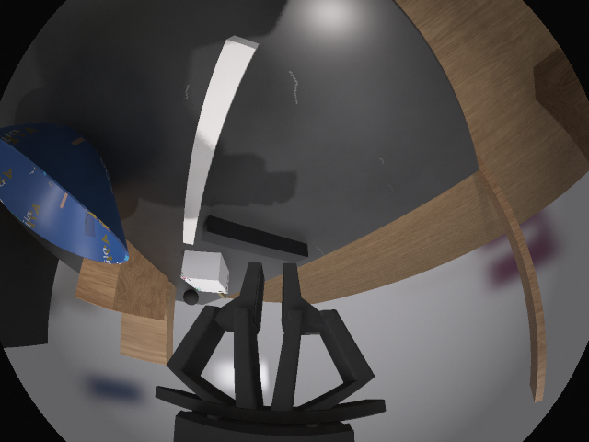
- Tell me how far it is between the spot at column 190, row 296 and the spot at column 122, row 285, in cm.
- 28 centimeters
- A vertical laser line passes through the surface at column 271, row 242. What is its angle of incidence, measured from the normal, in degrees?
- 89 deg
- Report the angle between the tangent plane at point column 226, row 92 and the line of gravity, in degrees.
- 90 deg
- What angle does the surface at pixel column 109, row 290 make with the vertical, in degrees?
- 0 deg
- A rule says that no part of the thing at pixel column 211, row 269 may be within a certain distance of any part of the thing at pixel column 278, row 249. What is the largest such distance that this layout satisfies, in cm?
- 6 centimeters
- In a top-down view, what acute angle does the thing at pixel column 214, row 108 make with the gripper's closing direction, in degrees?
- 61 deg
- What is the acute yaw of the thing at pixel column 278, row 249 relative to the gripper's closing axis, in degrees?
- 37 deg
